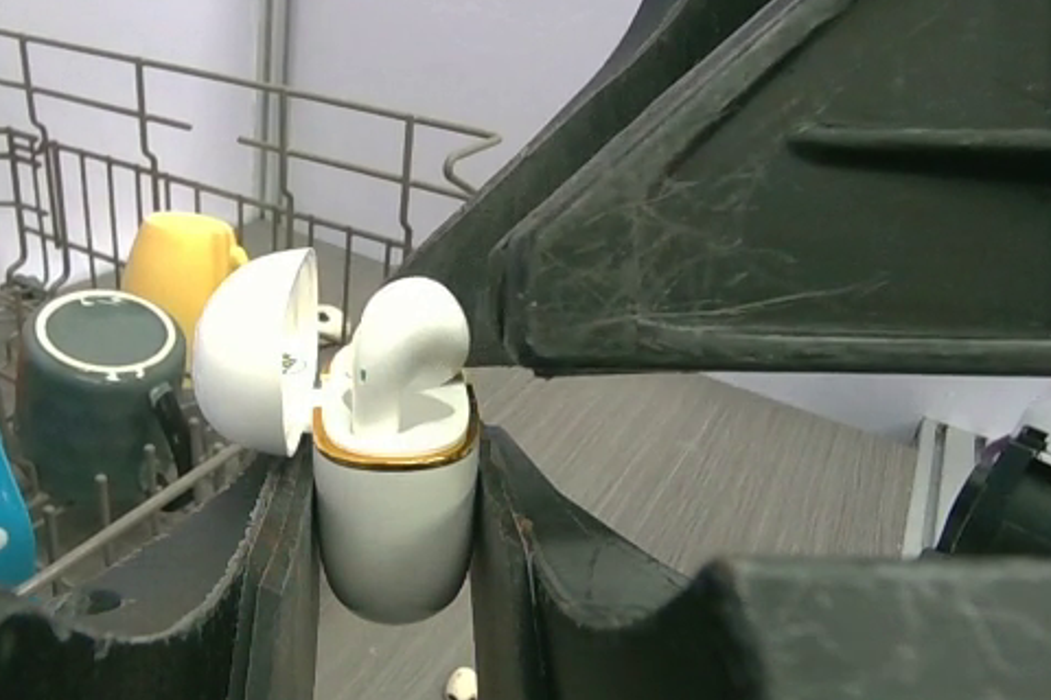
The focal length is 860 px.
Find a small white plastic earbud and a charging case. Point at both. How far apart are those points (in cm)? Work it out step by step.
Small white plastic earbud: at (410, 340), depth: about 10.9 cm
Charging case: at (397, 493), depth: about 10.4 cm
Difference across the image: about 1.9 cm
Depth difference = 10.9 - 10.4 = 0.5 cm
Straight-line distance = sqrt(difference across the image^2 + depth difference^2) = sqrt(1.9^2 + 0.5^2) = 2.0 cm
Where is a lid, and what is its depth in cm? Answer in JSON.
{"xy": [255, 333], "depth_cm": 10.2}
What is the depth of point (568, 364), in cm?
8.5
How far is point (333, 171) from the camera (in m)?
0.96
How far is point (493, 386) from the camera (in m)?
0.71
